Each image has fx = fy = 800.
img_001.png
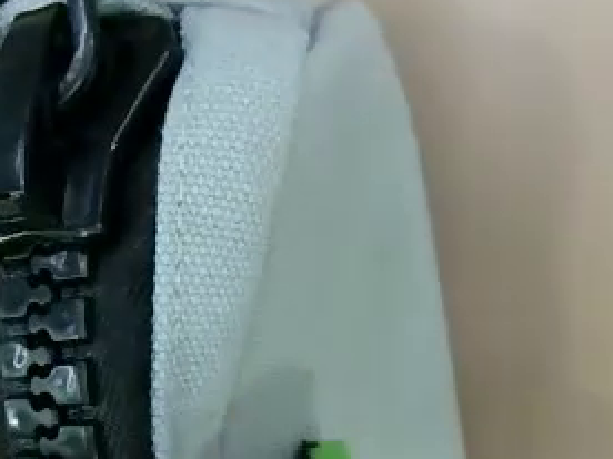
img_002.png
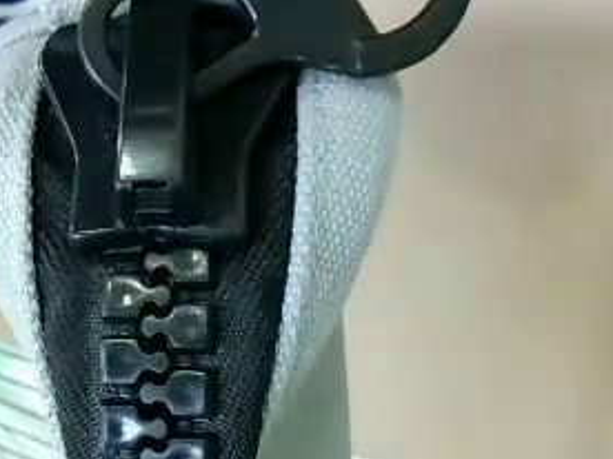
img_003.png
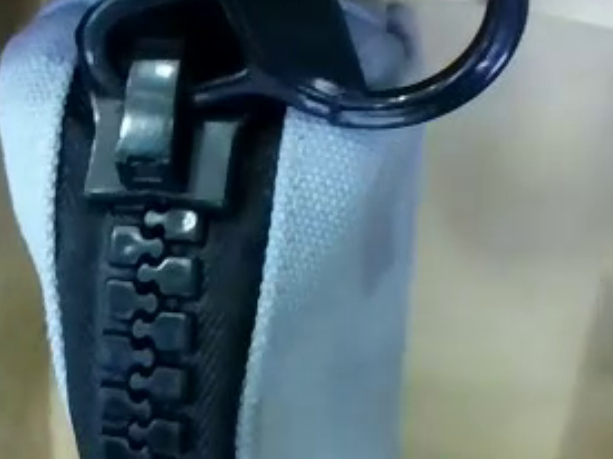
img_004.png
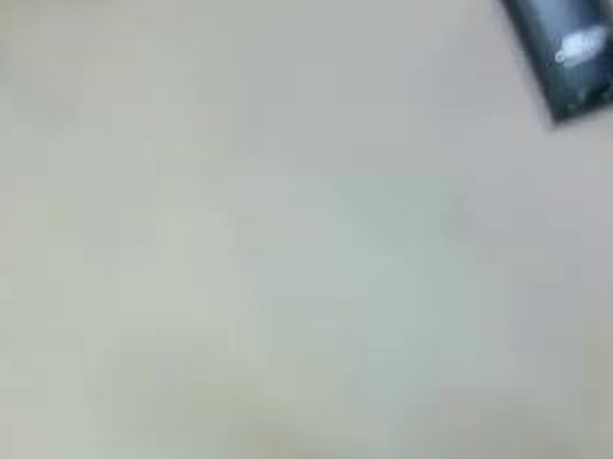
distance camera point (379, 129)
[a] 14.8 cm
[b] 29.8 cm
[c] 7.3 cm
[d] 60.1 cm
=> [b] 29.8 cm
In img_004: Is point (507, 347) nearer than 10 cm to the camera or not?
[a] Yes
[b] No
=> [b] No
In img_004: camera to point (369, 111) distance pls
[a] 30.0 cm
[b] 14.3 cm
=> [a] 30.0 cm
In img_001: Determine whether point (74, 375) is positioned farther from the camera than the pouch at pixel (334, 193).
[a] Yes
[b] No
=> [b] No
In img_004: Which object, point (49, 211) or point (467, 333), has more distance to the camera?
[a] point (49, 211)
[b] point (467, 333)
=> [a] point (49, 211)
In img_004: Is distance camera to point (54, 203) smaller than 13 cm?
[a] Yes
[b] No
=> [b] No
